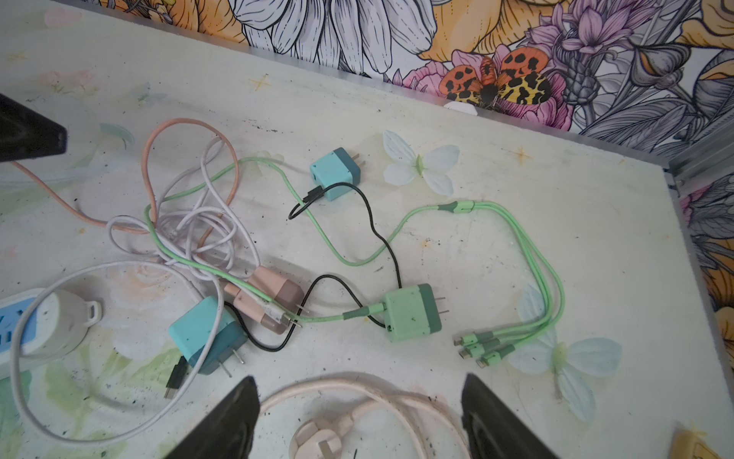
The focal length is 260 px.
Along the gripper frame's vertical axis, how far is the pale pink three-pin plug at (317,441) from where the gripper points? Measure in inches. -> Move 4.4 in down.
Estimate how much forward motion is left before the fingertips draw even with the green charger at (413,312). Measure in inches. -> Around 4.4 in forward.
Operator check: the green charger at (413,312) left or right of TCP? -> Right, no doubt.
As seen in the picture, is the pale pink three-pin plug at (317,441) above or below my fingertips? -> In the picture, the pale pink three-pin plug at (317,441) is below the fingertips.
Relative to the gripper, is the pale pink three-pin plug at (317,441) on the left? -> Yes.
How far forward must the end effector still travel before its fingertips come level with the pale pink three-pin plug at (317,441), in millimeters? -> 43 mm.
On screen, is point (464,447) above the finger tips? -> No.
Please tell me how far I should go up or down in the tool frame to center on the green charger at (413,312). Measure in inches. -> You'd move 2.5 in down.
